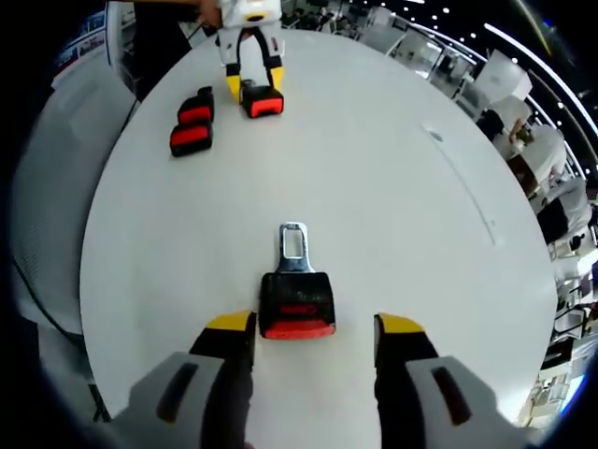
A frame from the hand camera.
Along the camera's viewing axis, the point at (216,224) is 16.2 cm out.
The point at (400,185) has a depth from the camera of 22.5 cm.
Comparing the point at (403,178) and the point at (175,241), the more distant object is the point at (403,178).
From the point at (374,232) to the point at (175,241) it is 18.7 cm.
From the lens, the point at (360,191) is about 20.7 cm away.
